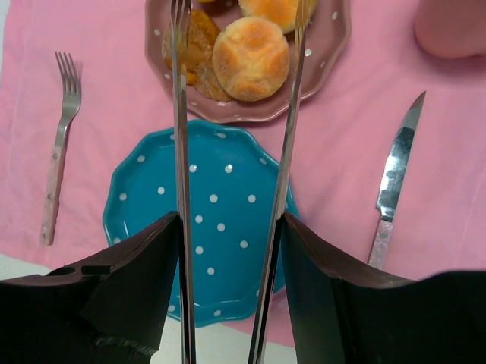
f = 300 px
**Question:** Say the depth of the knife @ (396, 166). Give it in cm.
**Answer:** 26.5cm

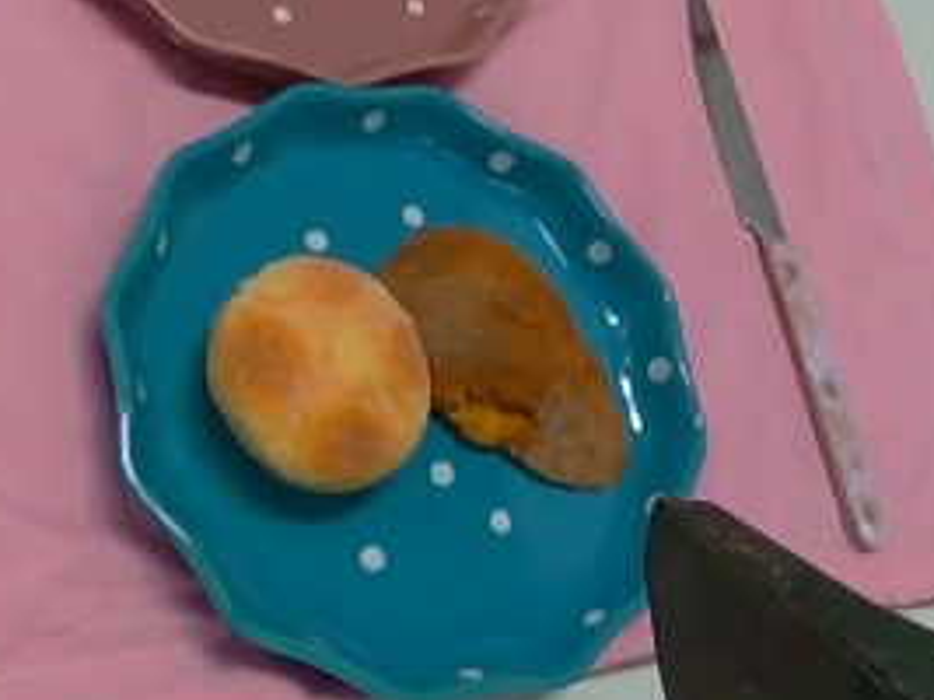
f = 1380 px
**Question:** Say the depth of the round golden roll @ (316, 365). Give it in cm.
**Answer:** 37.5cm

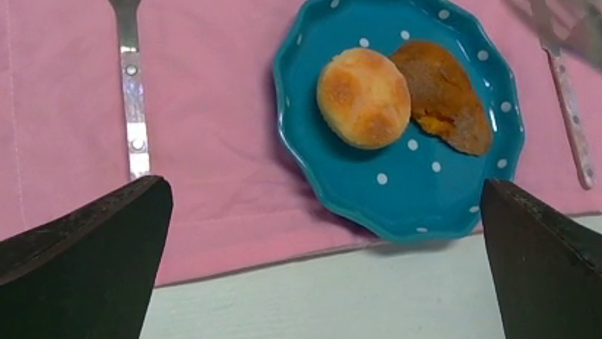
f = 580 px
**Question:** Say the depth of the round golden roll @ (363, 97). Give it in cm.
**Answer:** 36.4cm

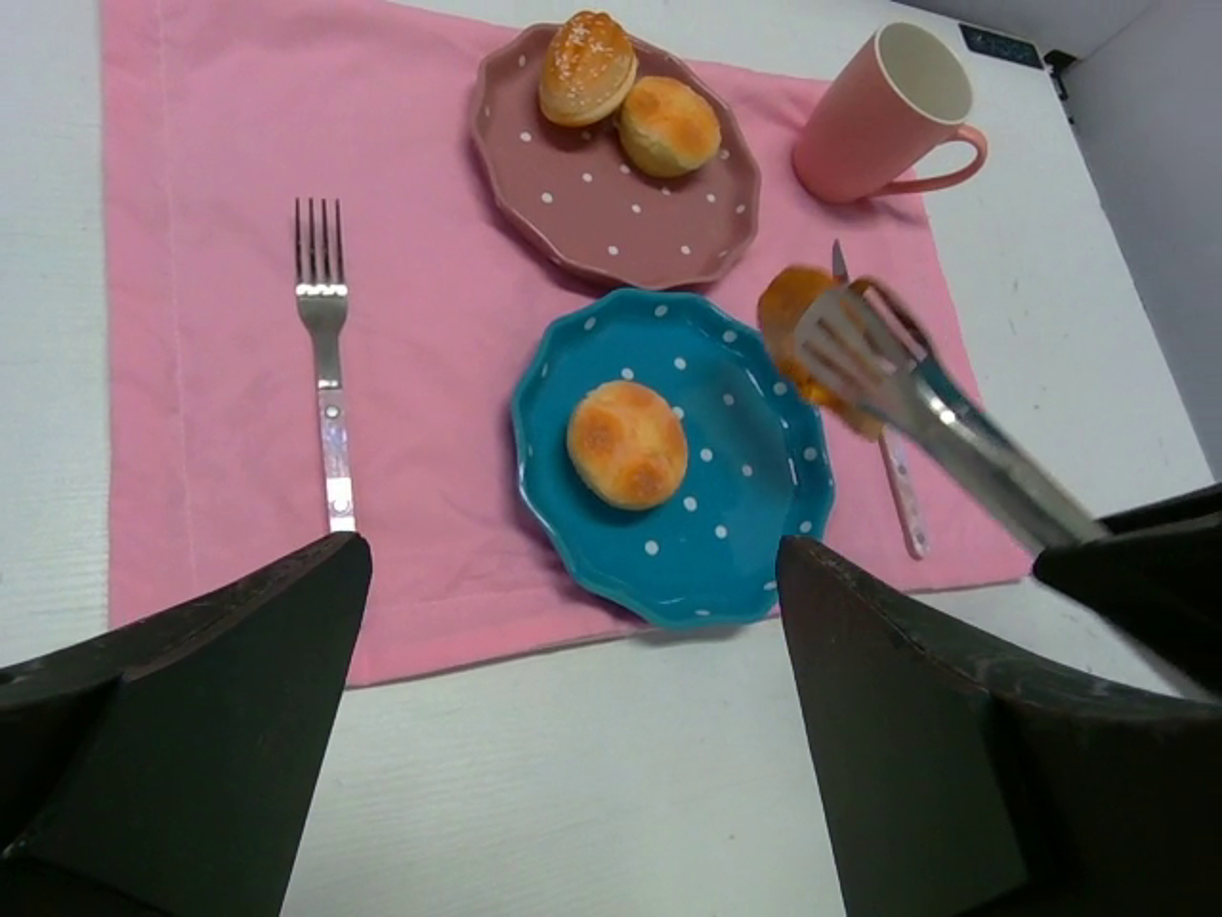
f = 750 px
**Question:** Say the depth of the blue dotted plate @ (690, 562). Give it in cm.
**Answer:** 40.8cm

